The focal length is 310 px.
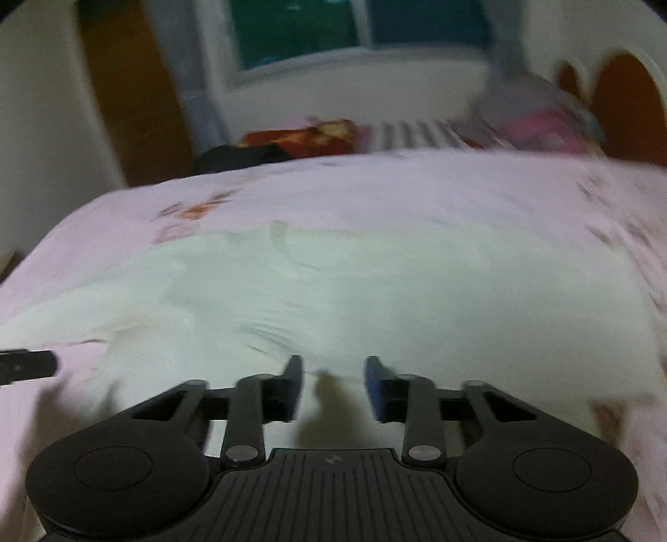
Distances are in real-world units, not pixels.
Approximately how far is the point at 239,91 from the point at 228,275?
1.80 metres

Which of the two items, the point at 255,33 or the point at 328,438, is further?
the point at 255,33

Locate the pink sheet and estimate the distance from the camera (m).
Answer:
[417,187], 0.322 m

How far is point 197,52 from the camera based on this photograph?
128.2 centimetres

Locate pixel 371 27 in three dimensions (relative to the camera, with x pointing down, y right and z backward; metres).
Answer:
(-1.435, 0.197, -1.243)

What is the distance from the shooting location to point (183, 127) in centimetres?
166.4

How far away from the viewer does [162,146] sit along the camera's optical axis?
1761 mm

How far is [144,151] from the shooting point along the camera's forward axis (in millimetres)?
1790

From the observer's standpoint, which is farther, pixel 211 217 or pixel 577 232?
pixel 211 217

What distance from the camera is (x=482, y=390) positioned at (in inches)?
3.22

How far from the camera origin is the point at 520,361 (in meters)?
0.15

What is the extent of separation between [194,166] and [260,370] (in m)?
1.11

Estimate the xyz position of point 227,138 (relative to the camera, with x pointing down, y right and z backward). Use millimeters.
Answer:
(-952, -678, -1708)

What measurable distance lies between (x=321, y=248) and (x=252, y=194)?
171mm

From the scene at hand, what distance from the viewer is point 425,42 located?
1.25 m

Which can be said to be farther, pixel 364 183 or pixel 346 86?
pixel 346 86

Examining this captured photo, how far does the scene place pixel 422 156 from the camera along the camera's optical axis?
0.40 m

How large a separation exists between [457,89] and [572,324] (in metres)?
1.73
